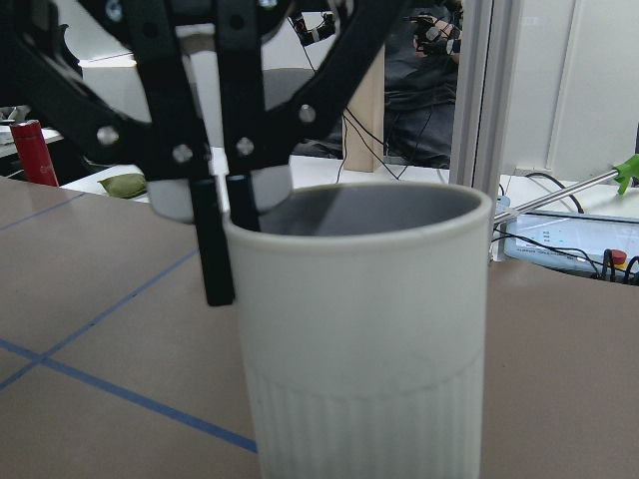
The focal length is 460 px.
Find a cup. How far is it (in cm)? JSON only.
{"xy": [360, 278], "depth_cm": 12.5}
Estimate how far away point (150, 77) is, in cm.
12.8
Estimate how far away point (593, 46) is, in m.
2.055
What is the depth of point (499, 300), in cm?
57.8
